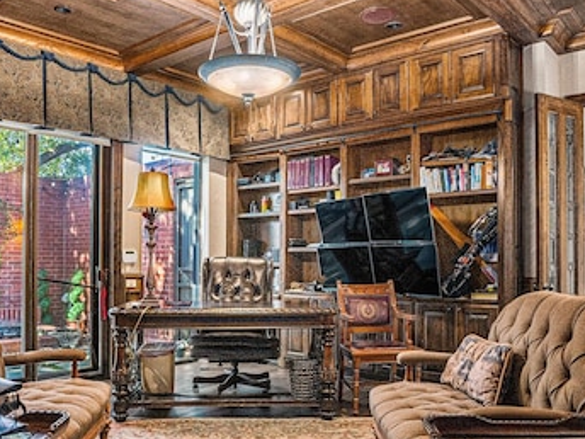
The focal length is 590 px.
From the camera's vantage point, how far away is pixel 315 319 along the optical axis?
167 inches

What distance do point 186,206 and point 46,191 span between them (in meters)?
1.83

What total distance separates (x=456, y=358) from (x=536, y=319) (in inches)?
20.9

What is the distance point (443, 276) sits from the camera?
5336 mm

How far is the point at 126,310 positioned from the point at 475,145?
11.2ft

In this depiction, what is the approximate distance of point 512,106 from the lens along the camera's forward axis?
15.8 feet

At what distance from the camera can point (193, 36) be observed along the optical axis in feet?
16.3

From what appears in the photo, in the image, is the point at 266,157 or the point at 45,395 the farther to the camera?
the point at 266,157

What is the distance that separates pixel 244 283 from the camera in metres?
5.09

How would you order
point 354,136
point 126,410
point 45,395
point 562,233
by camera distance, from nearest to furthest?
point 45,395, point 126,410, point 562,233, point 354,136

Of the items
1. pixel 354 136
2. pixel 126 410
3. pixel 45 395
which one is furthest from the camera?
pixel 354 136

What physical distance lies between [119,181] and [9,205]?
3.33 ft

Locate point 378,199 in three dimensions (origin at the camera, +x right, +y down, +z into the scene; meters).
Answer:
(0.76, -0.17, 5.28)

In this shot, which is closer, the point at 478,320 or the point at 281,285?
the point at 478,320

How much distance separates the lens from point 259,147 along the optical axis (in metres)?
6.57

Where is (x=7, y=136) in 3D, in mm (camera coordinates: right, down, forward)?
(-2549, -733, 5224)

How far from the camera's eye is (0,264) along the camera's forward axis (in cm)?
513

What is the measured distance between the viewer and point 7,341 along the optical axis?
515cm

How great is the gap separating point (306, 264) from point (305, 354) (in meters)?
1.17

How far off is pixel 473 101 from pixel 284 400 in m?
2.85

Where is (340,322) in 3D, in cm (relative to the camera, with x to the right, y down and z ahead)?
(38, 82, 469)

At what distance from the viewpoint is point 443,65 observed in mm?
5143

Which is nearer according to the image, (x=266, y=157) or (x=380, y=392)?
(x=380, y=392)
